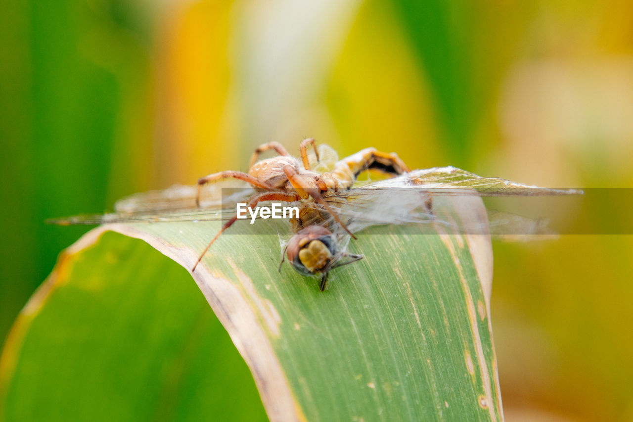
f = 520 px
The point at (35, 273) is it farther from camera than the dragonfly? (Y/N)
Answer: Y
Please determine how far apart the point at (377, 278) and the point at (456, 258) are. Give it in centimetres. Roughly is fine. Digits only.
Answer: 1
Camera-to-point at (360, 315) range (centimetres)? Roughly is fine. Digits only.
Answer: 5
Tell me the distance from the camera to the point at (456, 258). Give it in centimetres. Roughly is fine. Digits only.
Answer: 6
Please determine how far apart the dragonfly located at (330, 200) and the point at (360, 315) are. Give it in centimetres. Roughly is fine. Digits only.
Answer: 2
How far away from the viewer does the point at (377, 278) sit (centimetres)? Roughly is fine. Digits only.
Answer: 5
